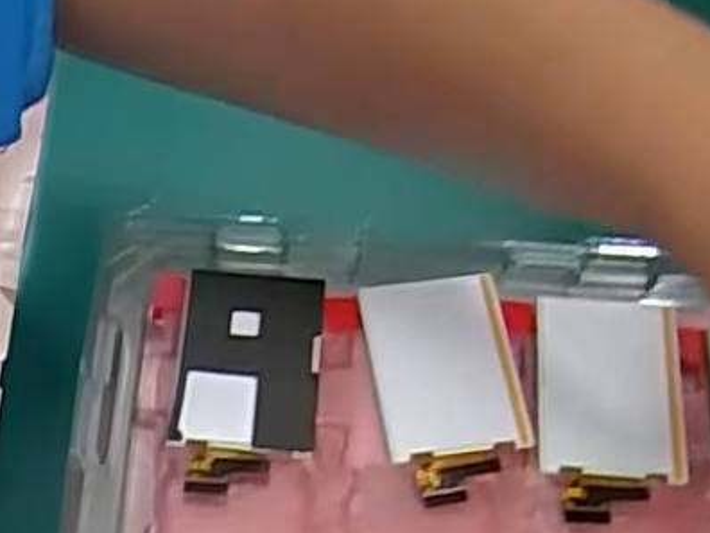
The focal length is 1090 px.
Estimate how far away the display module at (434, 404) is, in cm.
26.6
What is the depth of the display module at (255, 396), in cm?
26.6
